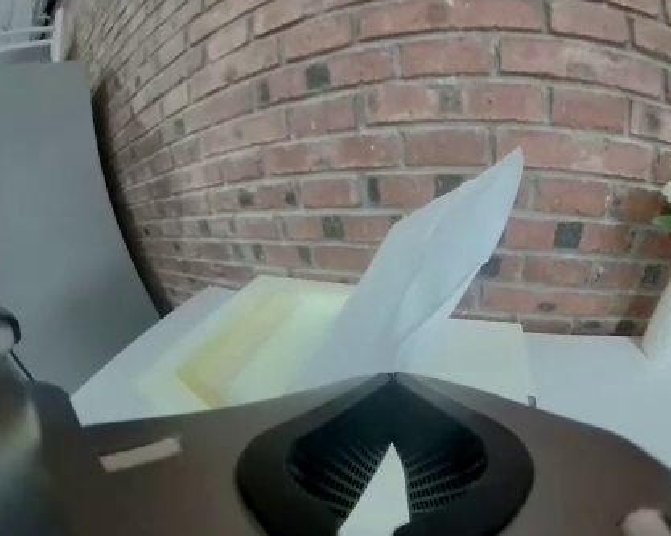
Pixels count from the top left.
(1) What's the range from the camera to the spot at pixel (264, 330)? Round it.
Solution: Maybe 48 cm.
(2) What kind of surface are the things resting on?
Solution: They are on a white surface next to a brick wall.
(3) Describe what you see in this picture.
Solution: A dark gripper is in front of a thin white sheet that sticks up beside a pale yellow and white item, with a red brick wall behind.
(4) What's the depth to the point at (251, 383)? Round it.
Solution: The depth is 37 cm.
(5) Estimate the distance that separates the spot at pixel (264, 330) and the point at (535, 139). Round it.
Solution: Just about 55 cm.
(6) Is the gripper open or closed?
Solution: It looks closed.
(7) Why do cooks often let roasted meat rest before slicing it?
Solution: Resting helps the meat hold on to its juices when it is cut.
